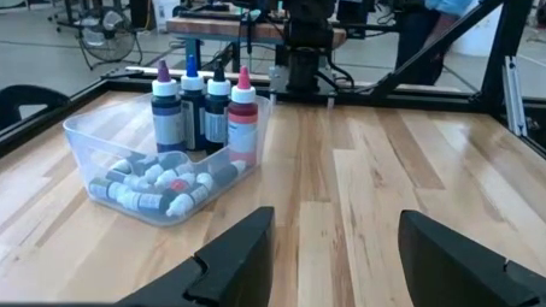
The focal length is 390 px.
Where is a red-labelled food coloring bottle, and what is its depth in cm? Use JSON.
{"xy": [242, 107], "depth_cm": 45.9}
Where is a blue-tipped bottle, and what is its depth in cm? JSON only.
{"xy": [192, 84], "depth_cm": 48.3}
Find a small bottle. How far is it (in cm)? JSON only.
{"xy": [165, 102], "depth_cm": 48.1}
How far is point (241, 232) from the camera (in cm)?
8.6
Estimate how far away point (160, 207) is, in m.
0.390
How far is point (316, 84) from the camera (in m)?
0.777
